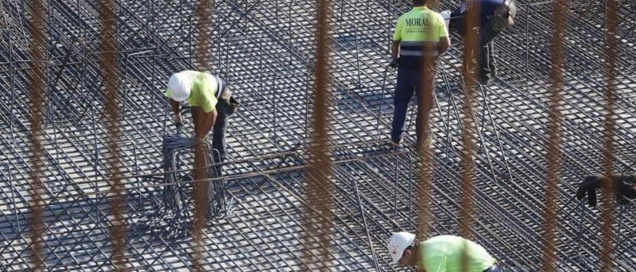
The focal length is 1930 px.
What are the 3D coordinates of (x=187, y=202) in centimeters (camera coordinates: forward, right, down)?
(1439, -98, 50)

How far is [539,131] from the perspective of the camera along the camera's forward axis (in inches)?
628

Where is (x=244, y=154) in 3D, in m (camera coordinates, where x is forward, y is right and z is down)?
(15.57, -0.59, 0.15)

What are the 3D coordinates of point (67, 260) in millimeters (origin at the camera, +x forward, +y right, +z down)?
(13781, -1791, 893)

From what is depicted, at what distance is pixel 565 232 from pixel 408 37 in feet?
6.55

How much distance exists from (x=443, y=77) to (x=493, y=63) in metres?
0.58

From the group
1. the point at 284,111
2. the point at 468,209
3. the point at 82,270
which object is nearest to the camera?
the point at 468,209

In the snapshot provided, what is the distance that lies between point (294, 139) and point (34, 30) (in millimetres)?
8879

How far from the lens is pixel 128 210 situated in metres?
14.4

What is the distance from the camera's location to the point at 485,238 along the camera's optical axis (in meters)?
14.2

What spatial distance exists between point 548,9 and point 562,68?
3.94 ft

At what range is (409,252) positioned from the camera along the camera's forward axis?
40.1 feet

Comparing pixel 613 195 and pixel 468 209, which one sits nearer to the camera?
pixel 468 209

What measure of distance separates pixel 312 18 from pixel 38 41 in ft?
34.9

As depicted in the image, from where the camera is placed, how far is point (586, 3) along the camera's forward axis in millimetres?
18043

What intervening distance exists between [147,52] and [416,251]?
210 inches

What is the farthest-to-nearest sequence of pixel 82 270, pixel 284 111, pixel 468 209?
pixel 284 111 > pixel 82 270 > pixel 468 209

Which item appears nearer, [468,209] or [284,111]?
[468,209]

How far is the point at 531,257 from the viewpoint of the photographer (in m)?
14.0

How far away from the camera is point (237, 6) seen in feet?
58.0

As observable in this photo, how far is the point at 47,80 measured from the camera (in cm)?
1624

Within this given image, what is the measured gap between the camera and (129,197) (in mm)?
14564
